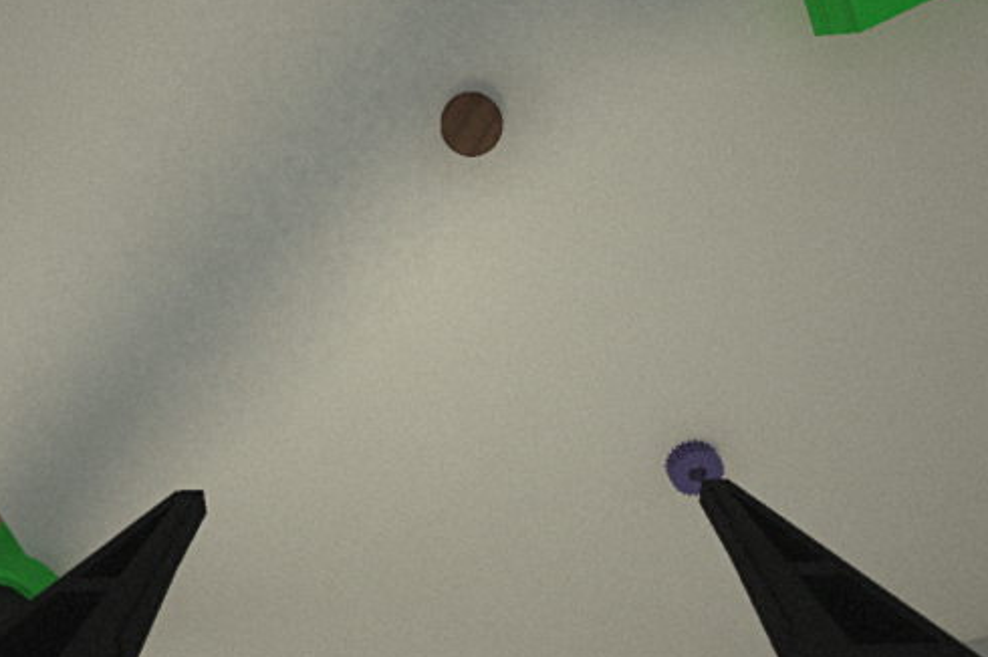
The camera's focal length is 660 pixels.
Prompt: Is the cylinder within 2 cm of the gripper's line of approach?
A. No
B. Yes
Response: A. No

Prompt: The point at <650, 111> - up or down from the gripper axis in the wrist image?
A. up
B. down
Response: A. up

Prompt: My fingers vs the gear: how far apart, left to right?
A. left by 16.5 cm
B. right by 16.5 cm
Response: B. right by 16.5 cm

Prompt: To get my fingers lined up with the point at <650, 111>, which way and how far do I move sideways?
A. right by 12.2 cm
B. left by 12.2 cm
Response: A. right by 12.2 cm

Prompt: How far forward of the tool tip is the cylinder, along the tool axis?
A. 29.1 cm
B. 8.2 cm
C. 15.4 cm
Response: A. 29.1 cm

